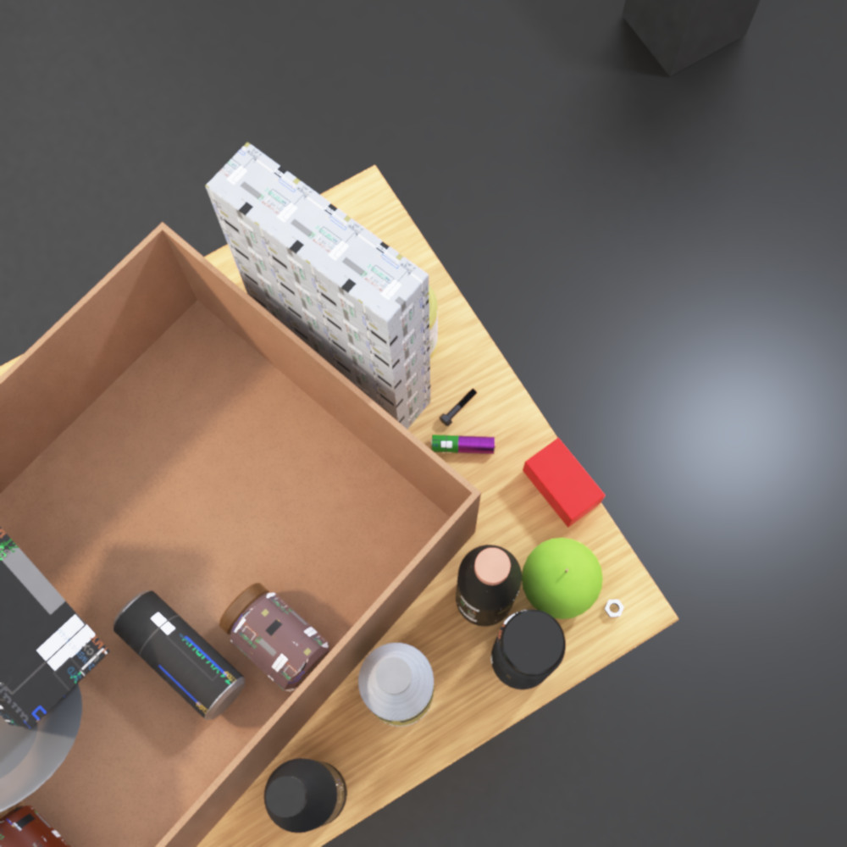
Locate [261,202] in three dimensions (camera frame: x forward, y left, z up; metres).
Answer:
(0.928, 0.131, 0.179)

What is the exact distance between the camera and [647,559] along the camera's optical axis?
1.942 metres

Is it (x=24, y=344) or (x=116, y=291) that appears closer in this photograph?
(x=116, y=291)

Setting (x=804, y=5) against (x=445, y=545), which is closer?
(x=445, y=545)

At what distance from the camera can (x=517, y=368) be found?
2.047 meters

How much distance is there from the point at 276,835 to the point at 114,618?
257 mm

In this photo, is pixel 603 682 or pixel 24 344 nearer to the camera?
pixel 603 682

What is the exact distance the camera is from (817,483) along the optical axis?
1.979 meters

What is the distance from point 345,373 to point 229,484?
6.93 inches

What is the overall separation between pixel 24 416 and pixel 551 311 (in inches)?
45.78

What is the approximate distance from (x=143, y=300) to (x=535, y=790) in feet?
3.567

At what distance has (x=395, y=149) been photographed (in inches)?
85.92

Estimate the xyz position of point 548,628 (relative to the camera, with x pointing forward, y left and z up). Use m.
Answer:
(0.997, -0.109, -0.178)

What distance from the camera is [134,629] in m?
1.091

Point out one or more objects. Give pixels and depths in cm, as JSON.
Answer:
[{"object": "bottle", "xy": [487, 584], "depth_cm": 99.5}, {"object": "jar", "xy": [528, 649], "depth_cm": 99.2}]

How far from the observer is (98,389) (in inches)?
47.38

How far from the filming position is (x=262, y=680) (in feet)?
3.693

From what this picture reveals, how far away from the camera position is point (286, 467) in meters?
1.190
